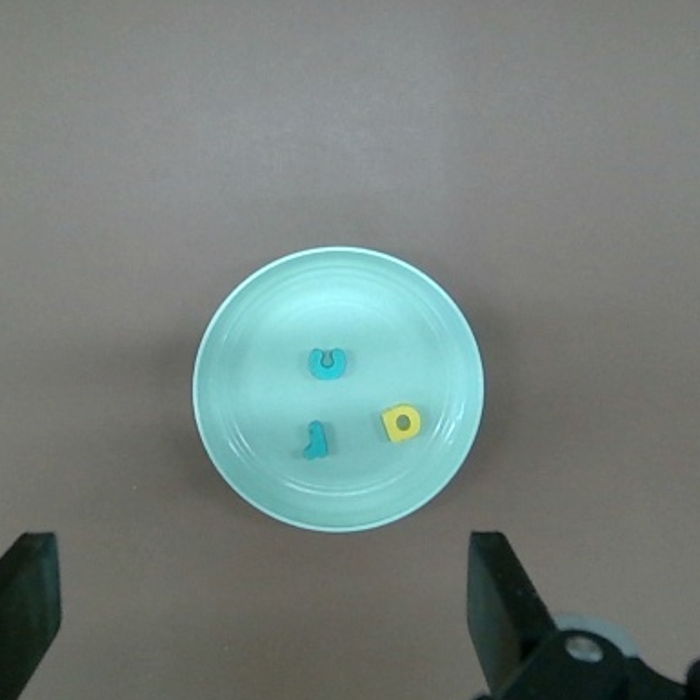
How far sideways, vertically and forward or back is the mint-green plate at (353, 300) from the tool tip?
Right: 41 mm; up: 20 mm; forward: 332 mm

